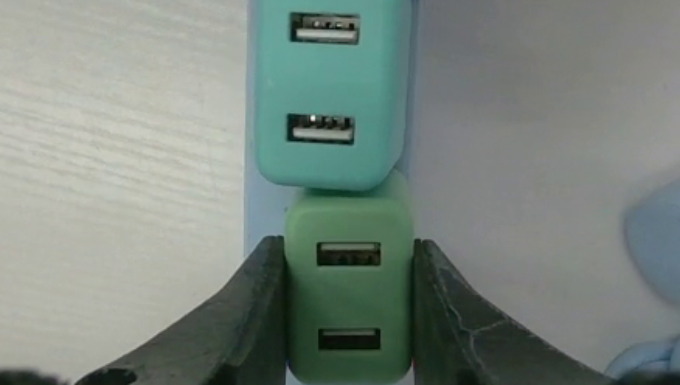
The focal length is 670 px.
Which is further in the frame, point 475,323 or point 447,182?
point 447,182

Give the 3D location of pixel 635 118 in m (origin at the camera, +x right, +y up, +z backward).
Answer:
(0.092, 0.023, -0.204)

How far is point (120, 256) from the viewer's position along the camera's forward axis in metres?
0.207

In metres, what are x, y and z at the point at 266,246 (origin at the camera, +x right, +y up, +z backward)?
(-0.015, -0.011, -0.137)

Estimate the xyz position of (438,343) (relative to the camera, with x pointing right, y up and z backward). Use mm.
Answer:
(14, -21, -92)

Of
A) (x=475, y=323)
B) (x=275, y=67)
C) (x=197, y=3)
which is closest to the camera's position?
(x=475, y=323)

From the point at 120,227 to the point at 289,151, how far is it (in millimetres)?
103

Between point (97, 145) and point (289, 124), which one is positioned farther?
point (97, 145)

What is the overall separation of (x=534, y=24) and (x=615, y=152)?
4.8 cm

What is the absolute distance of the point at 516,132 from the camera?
0.669 feet

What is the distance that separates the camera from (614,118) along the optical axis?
20.4cm

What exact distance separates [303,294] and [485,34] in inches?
4.20

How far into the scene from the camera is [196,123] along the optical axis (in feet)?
0.657

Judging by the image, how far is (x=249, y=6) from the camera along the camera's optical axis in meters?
0.194

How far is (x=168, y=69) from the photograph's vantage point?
197mm

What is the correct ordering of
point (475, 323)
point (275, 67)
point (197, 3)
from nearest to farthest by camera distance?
point (475, 323)
point (275, 67)
point (197, 3)

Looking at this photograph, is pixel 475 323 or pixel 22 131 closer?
pixel 475 323

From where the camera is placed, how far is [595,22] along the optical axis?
0.651ft

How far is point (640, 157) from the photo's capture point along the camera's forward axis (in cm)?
20.7

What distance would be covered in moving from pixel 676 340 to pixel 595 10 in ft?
0.361

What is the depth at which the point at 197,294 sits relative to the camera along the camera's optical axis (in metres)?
0.210

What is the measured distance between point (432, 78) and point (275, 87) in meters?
0.091
